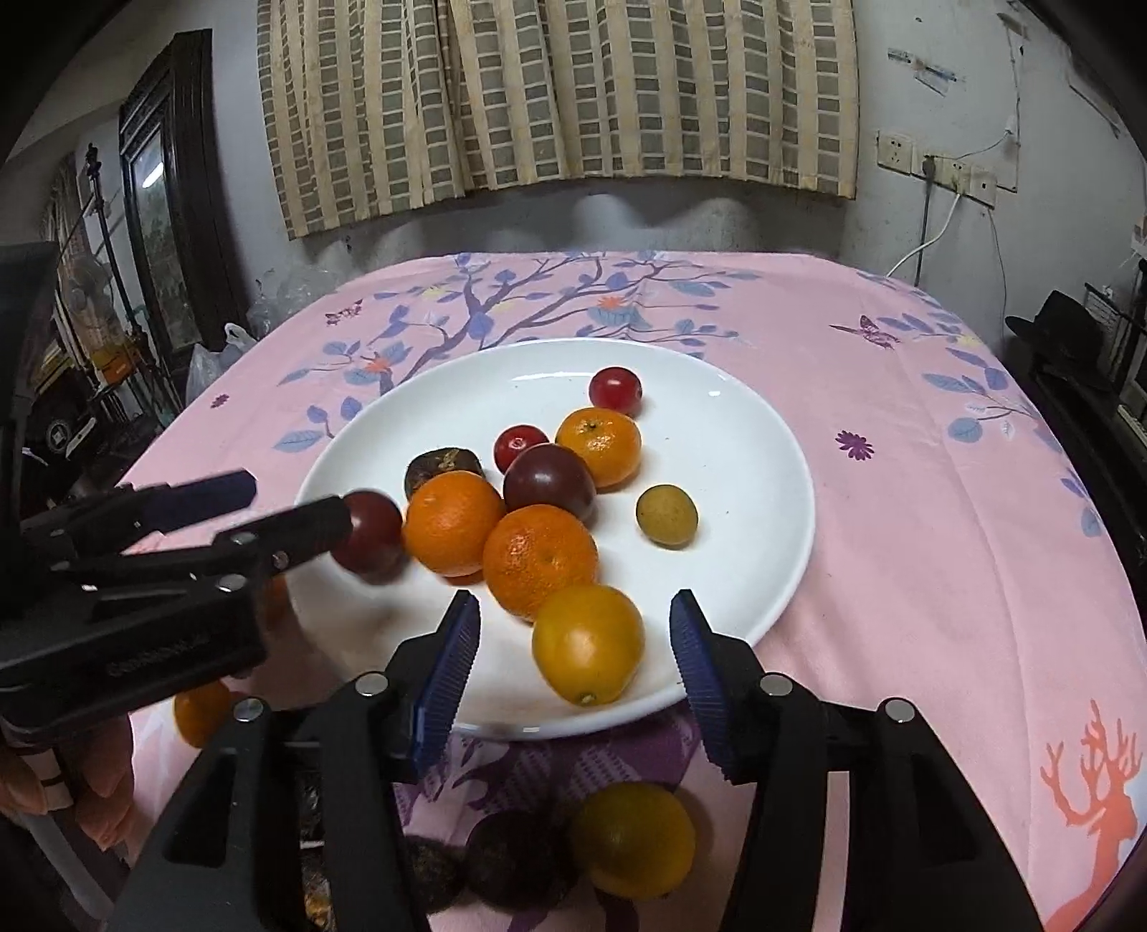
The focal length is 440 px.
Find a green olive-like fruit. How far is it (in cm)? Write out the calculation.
Position in the image: (667, 512)
Edges: (649, 488), (686, 544)
Apparent span = sqrt((686 - 649)^2 + (544 - 488)^2) = 67 px
Real span ≈ 2.9 cm
Distance from the camera = focal length * real span / apparent span = 440 * 2.9 / 67 = 19.0 cm
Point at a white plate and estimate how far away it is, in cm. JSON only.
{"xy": [710, 435], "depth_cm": 23.9}
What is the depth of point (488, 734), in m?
0.115
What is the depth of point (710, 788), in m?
0.121
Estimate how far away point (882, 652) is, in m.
0.143
